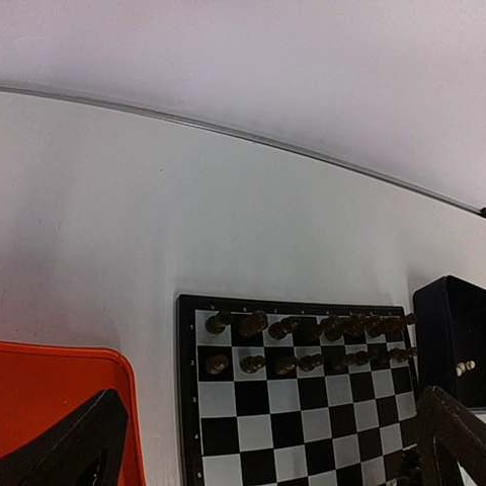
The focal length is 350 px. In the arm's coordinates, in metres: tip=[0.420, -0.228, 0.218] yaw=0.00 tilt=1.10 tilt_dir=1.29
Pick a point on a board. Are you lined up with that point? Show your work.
Board: pixel (323, 425)
Spot straight below the gripper: (151, 423)
Error right in the image ~ 0.156 m
Error up in the image ~ 0.005 m
Image right, in the arm's axes = (cos(yaw), sin(yaw)) = (cos(0.00), sin(0.00)) = (1.000, 0.000)
Image up, in the arm's axes = (-sin(yaw), cos(yaw)) = (0.000, 1.000)
Move = error right * image right + error up * image up = 0.156 * (1.000, 0.000) + 0.005 * (0.000, 1.000) = (0.156, 0.005) m
New position = tip + move = (0.420, -0.228) + (0.156, 0.005) = (0.576, -0.223) m
Distance to move = sqrt(0.156**2 + 0.005**2) = 0.156 m
Lined up (within 0.02 m)? 0.156 >= 0.02, so no
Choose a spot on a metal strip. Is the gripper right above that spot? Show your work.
Metal strip: pixel (73, 98)
Spot straight below the gripper: (151, 423)
Error right in the image ~ -0.176 m
Error up in the image ~ 0.349 m
Image right, in the arm's axes = (cos(yaw), sin(yaw)) = (cos(0.00), sin(0.00)) = (1.000, 0.000)
Image up, in the arm's axes = (-sin(yaw), cos(yaw)) = (0.000, 1.000)
Move = error right * image right + error up * image up = -0.176 * (1.000, 0.000) + 0.349 * (0.000, 1.000) = (-0.176, 0.349) m
New position = tip + move = (0.420, -0.228) + (-0.176, 0.349) = (0.244, 0.121) m
Distance to move = sqrt((-0.176)**2 + 0.349**2) = 0.391 m
Lined up (within 0.02 m)? 0.391 >= 0.02, so no
